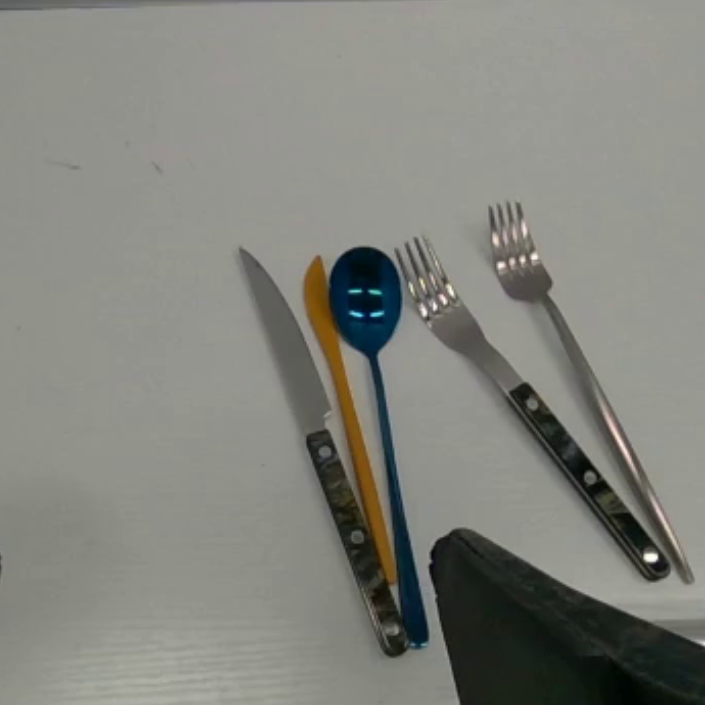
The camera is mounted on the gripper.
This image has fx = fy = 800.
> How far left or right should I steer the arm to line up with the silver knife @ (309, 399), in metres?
Right by 0.040 metres.
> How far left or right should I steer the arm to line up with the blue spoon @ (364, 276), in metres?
Right by 0.070 metres.
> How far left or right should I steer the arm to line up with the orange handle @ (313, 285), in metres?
Right by 0.045 metres.
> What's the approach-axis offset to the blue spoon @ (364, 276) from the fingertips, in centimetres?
25.4 centimetres.
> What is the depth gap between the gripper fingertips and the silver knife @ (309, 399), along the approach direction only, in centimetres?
20.2 centimetres.
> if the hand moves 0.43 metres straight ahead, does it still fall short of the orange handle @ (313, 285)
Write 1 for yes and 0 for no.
0
